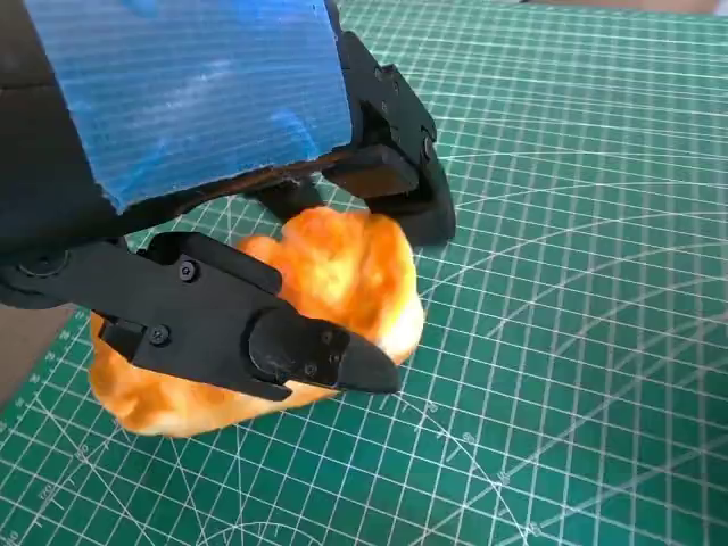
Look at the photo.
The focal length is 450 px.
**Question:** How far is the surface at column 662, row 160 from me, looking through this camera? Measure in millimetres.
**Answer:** about 204 mm

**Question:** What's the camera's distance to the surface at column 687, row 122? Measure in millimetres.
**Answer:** about 214 mm

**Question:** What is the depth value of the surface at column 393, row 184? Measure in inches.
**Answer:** about 4.9 in

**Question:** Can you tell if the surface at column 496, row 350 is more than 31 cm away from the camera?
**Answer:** no

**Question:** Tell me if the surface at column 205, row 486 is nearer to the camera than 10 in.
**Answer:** yes

